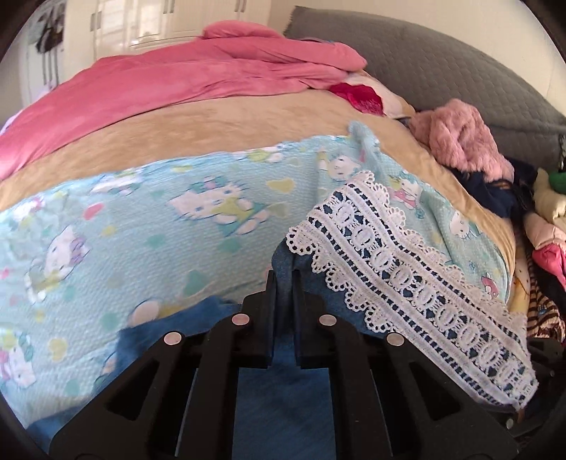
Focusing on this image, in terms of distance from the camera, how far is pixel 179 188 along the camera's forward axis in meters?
0.263

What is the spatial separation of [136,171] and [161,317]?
230 mm

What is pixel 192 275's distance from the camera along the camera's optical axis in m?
0.191

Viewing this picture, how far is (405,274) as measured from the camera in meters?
0.122

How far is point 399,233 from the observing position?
5.26 inches

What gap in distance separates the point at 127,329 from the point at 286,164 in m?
0.305

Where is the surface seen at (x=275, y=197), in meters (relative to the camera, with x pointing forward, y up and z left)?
(0.286, 0.038, 0.009)

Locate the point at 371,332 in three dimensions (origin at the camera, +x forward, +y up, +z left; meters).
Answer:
(0.110, -0.062, -0.053)

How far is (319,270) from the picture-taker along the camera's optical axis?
0.127 meters

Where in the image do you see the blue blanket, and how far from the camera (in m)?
[159, 219], 0.225 m

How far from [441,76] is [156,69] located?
1.190m

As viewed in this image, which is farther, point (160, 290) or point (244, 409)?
point (160, 290)

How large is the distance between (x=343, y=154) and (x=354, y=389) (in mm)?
401

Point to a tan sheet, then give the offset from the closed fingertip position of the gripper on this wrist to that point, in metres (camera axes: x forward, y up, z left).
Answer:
(212,131), offset (0.258, 0.222, 0.138)

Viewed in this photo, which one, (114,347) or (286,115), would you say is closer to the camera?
(114,347)

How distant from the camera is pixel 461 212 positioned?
1.205 ft

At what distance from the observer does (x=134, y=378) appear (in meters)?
0.042

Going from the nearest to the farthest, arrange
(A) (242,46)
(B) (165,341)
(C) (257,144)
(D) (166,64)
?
1. (B) (165,341)
2. (C) (257,144)
3. (D) (166,64)
4. (A) (242,46)

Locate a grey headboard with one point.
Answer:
[442, 60]

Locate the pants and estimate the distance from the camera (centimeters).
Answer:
[279, 389], 12.6 centimeters

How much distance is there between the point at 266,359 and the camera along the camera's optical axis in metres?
0.062

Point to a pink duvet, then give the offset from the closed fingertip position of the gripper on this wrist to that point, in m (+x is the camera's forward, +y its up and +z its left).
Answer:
[177,85], offset (0.335, 0.429, 0.295)
